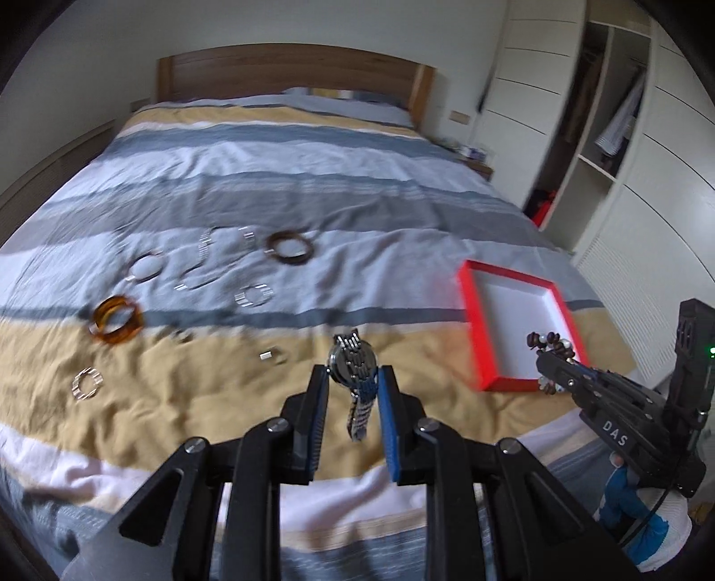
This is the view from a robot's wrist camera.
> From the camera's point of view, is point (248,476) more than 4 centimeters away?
Yep
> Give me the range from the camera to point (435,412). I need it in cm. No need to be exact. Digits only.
26
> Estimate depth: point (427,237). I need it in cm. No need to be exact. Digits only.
48
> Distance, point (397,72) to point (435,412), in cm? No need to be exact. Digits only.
195
